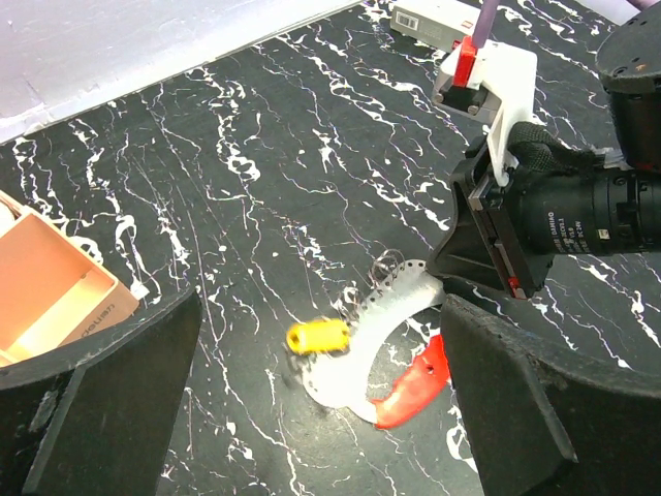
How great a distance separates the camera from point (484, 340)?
10.7 centimetres

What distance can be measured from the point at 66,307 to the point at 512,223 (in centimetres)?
34.9

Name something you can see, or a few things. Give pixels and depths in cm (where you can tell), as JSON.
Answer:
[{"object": "small key", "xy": [318, 336], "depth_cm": 31.0}, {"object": "keyring", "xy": [387, 310]}]

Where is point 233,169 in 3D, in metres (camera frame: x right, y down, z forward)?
(-0.091, -0.083, 0.417)

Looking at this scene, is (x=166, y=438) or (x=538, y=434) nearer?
(x=538, y=434)

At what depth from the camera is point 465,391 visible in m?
0.121

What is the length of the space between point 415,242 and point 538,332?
4.92 inches

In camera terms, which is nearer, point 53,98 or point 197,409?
point 197,409

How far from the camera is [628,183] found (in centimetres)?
20.2

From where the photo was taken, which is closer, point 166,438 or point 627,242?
point 166,438

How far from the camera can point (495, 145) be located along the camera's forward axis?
0.729 feet

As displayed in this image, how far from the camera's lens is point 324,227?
38.0 cm

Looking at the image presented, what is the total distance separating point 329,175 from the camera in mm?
412

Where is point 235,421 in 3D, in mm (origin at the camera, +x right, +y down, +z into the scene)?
(-64, 125, 296)

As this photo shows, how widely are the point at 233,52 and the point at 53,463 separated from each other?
0.540 m

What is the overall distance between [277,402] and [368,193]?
211mm

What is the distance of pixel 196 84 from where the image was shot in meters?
0.487

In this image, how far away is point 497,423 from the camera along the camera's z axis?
0.100 m
